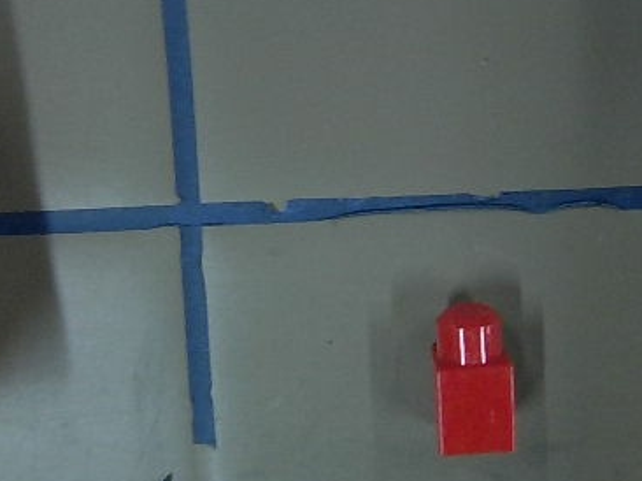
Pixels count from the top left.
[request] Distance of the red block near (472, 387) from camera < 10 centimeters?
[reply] Nope
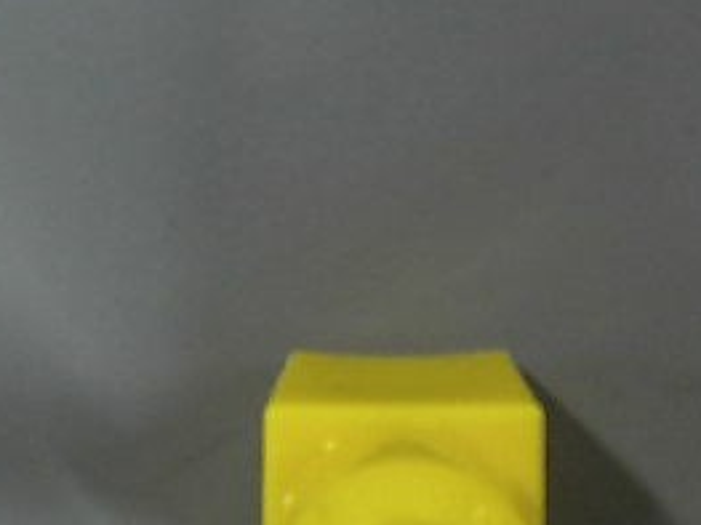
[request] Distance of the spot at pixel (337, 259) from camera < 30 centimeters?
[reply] Yep
